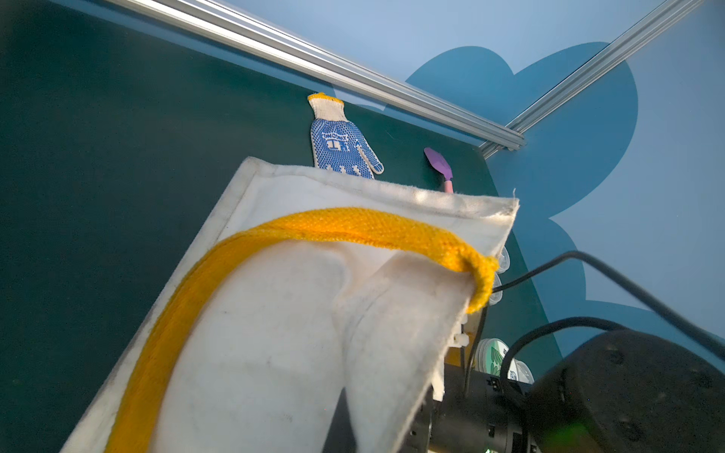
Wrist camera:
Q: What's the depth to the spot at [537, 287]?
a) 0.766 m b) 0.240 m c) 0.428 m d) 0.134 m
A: a) 0.766 m
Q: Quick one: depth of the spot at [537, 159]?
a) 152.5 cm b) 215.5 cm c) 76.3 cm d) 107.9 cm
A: c) 76.3 cm
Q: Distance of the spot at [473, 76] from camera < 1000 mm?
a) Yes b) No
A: a) Yes
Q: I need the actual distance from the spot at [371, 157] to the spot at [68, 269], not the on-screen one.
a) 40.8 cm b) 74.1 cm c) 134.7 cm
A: a) 40.8 cm
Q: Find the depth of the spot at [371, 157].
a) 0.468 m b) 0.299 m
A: a) 0.468 m
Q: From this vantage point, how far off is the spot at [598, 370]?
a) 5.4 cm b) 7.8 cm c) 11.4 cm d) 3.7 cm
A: c) 11.4 cm
